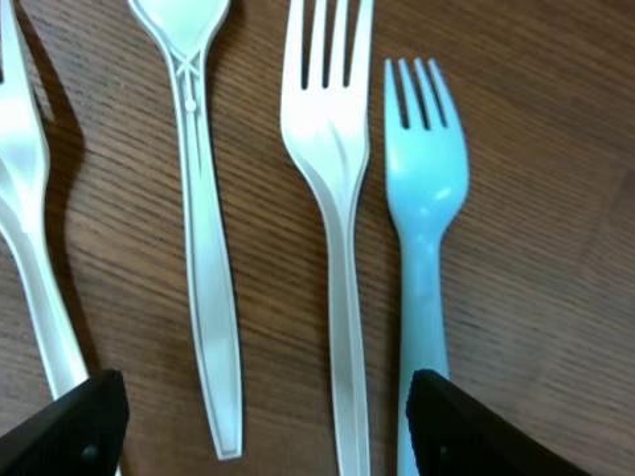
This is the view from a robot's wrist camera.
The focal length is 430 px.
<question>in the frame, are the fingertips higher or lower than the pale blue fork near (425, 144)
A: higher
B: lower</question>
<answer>B</answer>
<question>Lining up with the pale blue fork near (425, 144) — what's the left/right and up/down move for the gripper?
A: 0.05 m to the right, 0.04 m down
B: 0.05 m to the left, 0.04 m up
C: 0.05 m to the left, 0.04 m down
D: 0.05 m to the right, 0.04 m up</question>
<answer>D</answer>
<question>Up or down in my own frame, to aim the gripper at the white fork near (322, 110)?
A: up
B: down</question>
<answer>A</answer>
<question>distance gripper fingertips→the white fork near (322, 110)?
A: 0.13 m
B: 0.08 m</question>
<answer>B</answer>
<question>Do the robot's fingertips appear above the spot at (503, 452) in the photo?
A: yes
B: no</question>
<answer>A</answer>
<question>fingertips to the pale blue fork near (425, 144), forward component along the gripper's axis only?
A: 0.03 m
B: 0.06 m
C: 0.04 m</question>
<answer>B</answer>
